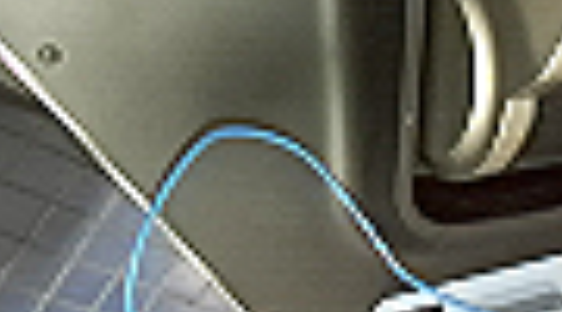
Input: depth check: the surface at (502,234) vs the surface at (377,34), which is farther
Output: the surface at (502,234)
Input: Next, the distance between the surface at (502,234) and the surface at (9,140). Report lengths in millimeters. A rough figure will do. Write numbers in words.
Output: four hundred eighty-three millimetres
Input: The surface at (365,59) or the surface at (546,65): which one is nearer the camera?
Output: the surface at (546,65)
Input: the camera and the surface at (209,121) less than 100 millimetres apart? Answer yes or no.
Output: no
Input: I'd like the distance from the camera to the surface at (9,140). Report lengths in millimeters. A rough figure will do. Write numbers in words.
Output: five hundred ninety-eight millimetres
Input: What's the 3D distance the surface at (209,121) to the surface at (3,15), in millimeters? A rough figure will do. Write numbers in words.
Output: one hundred six millimetres
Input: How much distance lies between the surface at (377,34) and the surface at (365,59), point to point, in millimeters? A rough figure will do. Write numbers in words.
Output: sixteen millimetres
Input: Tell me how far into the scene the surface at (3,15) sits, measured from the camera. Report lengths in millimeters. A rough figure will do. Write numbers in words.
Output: two hundred seventy-three millimetres
